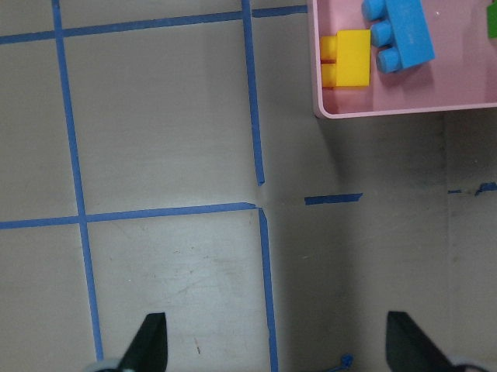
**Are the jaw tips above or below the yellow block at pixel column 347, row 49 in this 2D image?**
below

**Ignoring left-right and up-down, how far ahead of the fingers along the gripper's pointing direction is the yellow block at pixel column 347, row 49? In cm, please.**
27.9 centimetres

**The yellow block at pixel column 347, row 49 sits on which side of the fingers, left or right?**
right

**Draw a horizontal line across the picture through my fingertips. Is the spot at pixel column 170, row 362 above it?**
no

